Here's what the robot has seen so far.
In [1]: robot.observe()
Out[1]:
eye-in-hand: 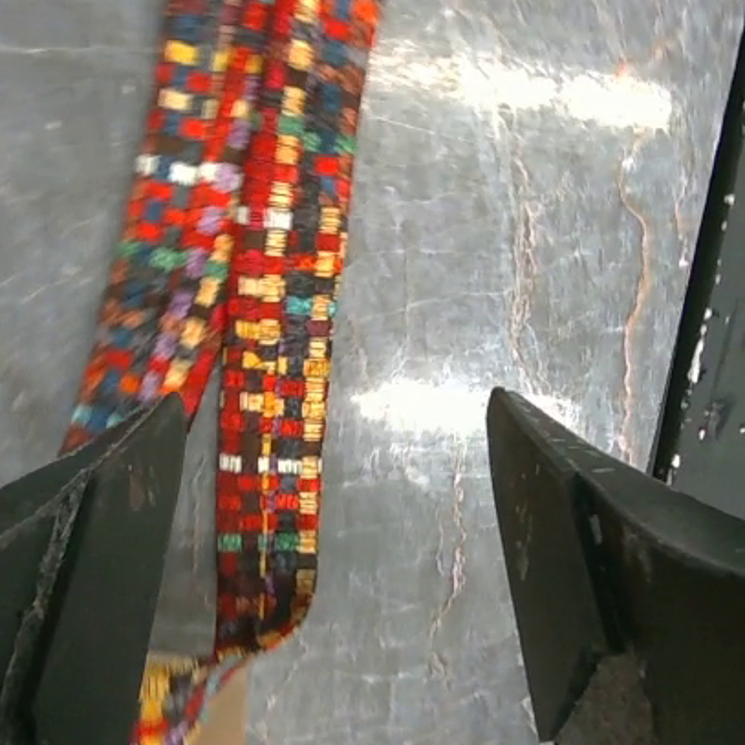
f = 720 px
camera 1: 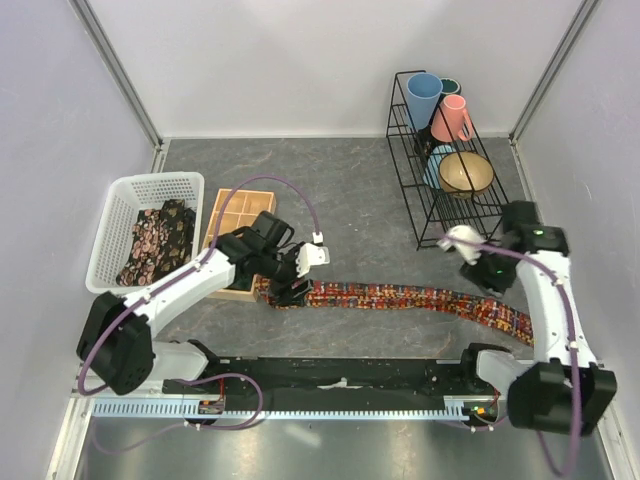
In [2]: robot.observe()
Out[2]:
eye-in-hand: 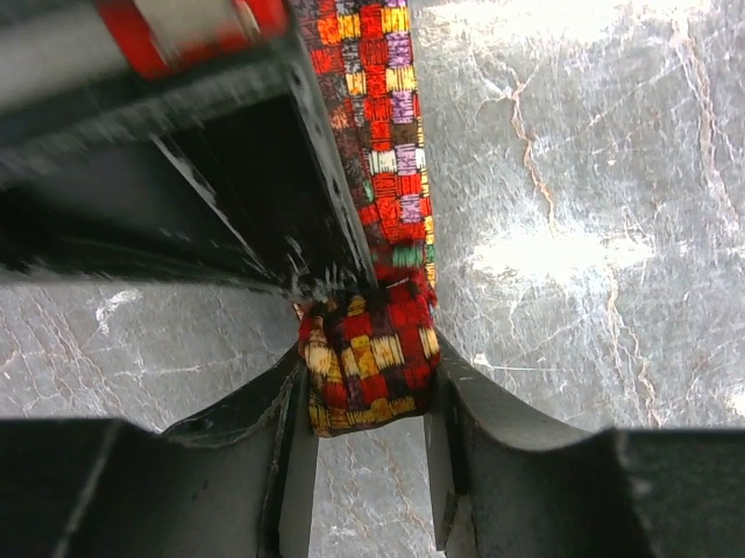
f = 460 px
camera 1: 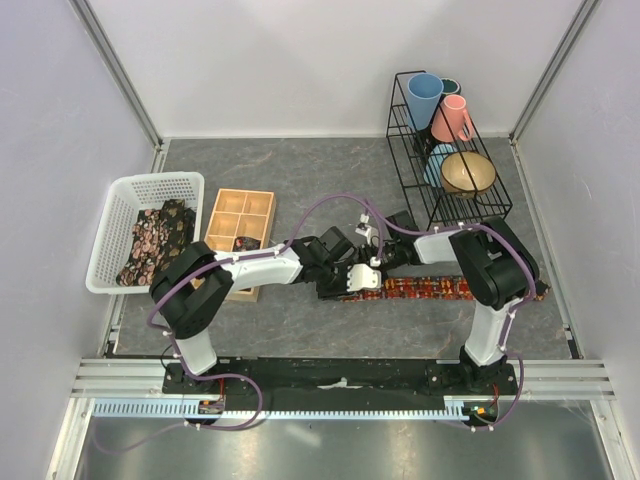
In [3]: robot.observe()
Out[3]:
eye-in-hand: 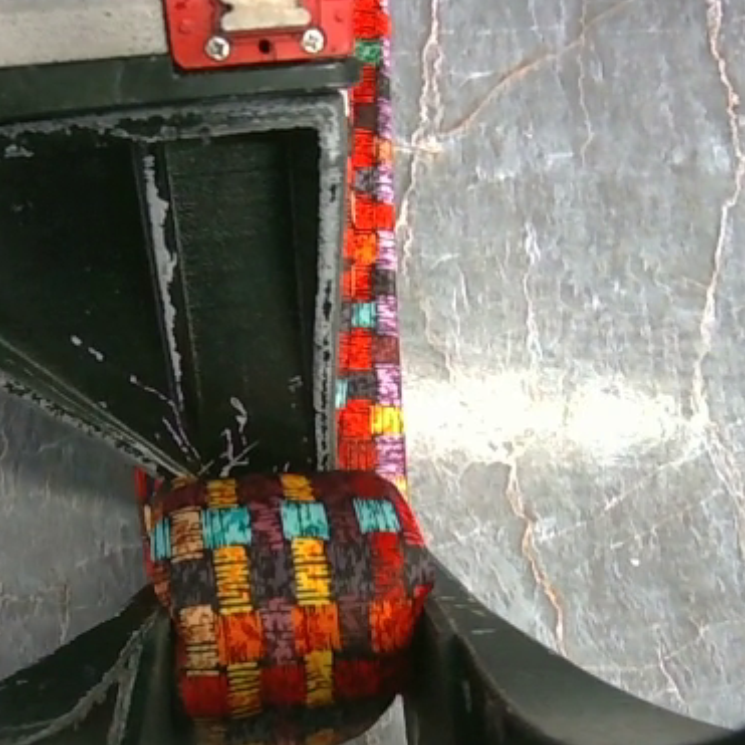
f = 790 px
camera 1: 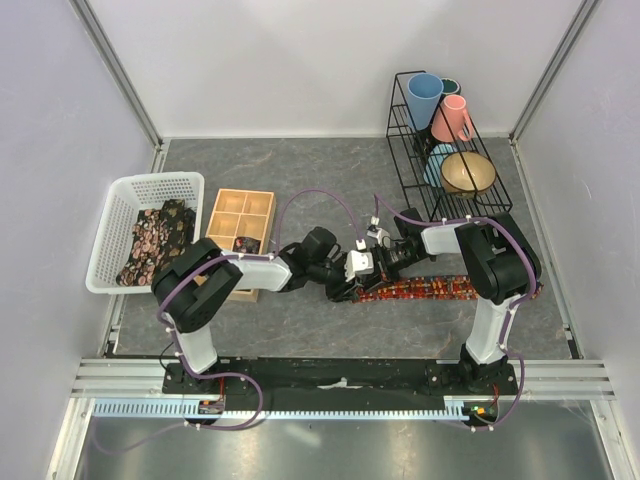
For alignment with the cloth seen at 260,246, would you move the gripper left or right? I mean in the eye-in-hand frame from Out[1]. Left
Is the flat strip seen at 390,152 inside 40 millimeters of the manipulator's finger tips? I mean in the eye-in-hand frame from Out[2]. No
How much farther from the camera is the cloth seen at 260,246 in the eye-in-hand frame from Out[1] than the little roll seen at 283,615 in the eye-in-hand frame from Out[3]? 114 millimeters
